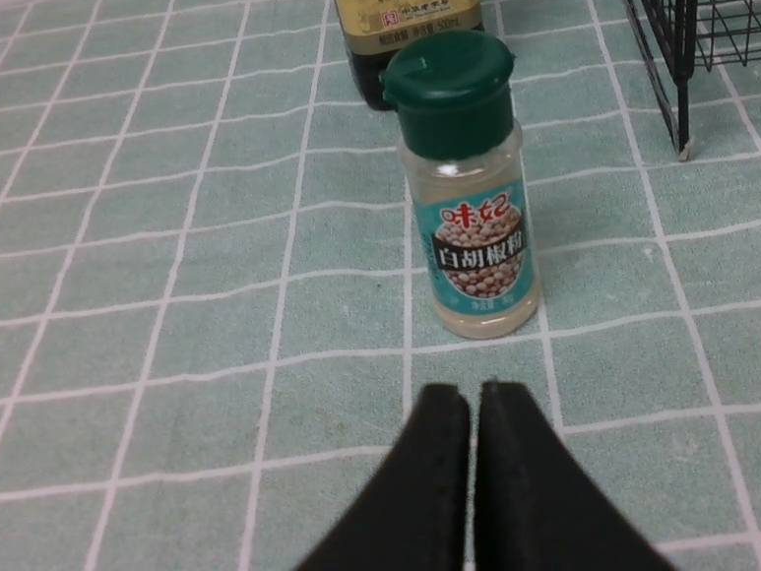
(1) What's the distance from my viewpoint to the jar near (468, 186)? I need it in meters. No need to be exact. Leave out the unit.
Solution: 0.27
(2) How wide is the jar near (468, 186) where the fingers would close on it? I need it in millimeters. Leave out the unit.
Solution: 35
